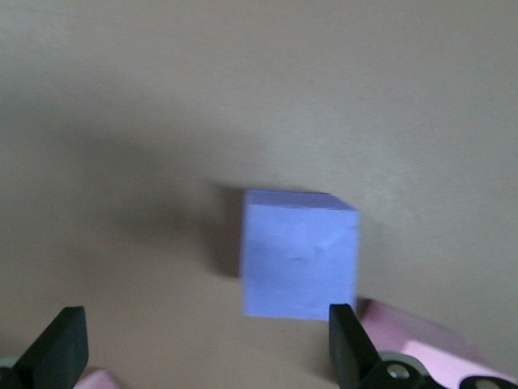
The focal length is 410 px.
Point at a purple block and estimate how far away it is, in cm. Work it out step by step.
Location: (301, 236)
Endpoints: (242, 252), (358, 258)
Span in the image = √((358 - 242)² + (258 - 252)²) = 116 px
Actual span ≈ 6.1 cm
Depth = focal length × actual span / span in the image = 410 × 6.1 / 116 = 21.6 cm
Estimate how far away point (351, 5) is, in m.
0.270
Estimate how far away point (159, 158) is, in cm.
27.3
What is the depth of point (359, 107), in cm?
27.2
